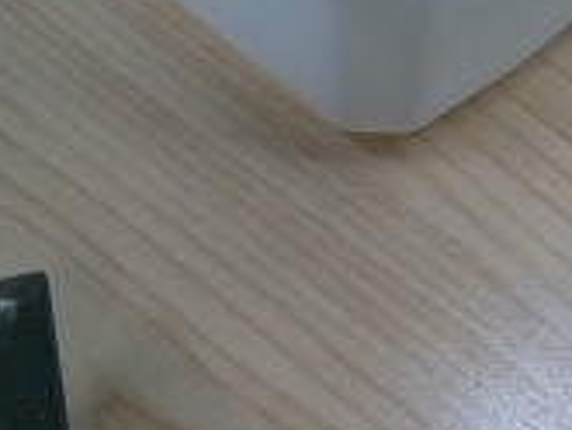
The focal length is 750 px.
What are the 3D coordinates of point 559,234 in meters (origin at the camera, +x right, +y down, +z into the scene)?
(0.040, 0.003, 0.106)

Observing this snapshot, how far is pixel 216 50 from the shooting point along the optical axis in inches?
5.09

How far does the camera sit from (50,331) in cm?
8.5

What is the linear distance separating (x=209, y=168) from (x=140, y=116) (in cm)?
1.5

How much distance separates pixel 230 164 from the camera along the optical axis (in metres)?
0.12

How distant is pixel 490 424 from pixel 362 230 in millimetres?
33

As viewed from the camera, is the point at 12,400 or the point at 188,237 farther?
the point at 188,237

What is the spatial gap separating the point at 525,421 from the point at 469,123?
4.8cm

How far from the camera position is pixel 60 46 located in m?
0.13

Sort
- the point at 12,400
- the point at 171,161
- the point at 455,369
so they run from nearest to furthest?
the point at 12,400 → the point at 455,369 → the point at 171,161

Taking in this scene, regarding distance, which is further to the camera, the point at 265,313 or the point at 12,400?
the point at 265,313

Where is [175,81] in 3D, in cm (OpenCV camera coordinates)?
(-1.8, -2.2, 12.7)

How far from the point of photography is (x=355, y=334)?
102 mm

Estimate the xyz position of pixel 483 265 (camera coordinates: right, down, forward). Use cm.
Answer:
(2.8, 0.7, 10.5)

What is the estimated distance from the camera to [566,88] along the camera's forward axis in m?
0.12

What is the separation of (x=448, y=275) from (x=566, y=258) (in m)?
0.02

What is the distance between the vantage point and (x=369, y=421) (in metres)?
0.10

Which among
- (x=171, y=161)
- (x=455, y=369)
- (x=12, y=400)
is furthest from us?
(x=171, y=161)

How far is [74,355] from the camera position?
105 millimetres

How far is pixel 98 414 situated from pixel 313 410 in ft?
0.09

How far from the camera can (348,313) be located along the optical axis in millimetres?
104

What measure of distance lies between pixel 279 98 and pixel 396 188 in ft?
0.08

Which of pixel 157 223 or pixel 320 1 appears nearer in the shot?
pixel 320 1
